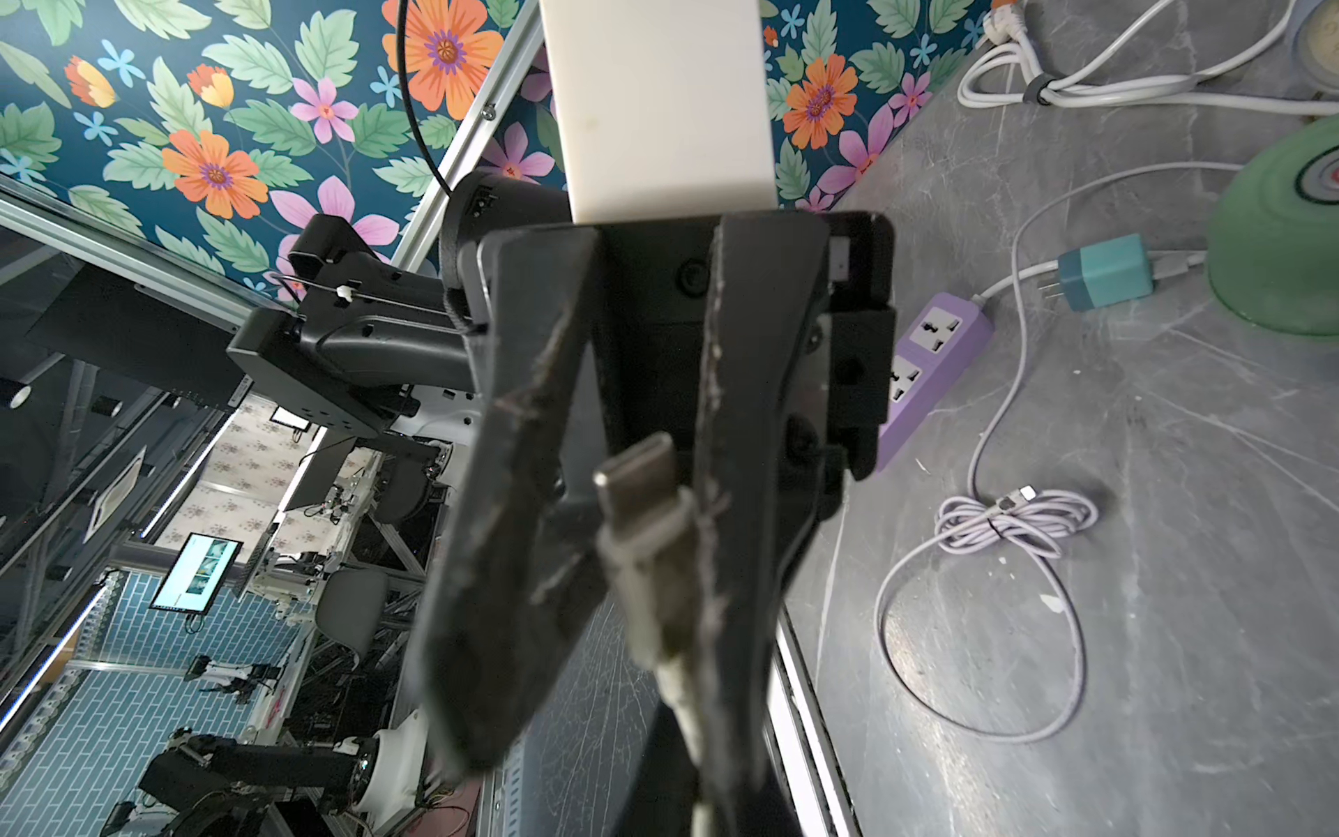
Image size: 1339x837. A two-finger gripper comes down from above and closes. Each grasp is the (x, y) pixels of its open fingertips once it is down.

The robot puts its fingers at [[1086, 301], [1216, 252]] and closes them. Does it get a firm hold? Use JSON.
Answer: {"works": false, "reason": "finger_hits_object"}

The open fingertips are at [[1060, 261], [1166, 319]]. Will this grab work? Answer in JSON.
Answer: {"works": true}

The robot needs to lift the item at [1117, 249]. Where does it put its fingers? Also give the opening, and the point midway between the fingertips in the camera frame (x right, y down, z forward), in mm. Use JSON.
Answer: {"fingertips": [[1064, 337], [1147, 235]], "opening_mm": 83, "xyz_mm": [300, -80, 339]}

